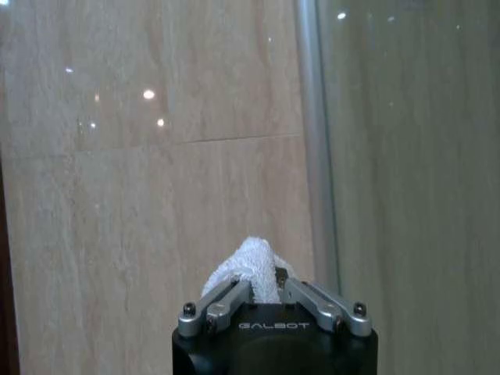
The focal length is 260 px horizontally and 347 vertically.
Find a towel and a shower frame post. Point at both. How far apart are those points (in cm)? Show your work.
Towel: at (248, 266), depth ≈ 17.3 cm
Shower frame post: at (312, 141), depth ≈ 49.8 cm
Offset across the image ≈ 16.4 cm
Depth offset = 49.8 − 17.3 = 32.5 cm
Straight-line distance = √(offset across the image² + depth offset²) = √(16.4² + 32.5²) = 36.4 cm
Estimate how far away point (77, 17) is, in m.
0.424
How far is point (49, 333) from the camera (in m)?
0.401
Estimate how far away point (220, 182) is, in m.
0.473
